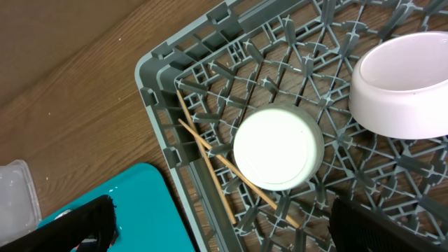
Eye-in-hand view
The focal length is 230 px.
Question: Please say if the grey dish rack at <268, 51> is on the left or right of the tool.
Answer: right

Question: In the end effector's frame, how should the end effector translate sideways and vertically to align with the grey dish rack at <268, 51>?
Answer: 7.1 centimeters right, 2.8 centimeters up

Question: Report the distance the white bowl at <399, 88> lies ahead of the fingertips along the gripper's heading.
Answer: roughly 13.3 centimeters

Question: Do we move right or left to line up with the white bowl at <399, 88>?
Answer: right

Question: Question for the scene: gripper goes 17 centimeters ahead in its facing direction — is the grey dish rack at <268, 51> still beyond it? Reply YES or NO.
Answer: YES

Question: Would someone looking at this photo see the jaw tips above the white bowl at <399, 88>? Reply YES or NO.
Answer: NO

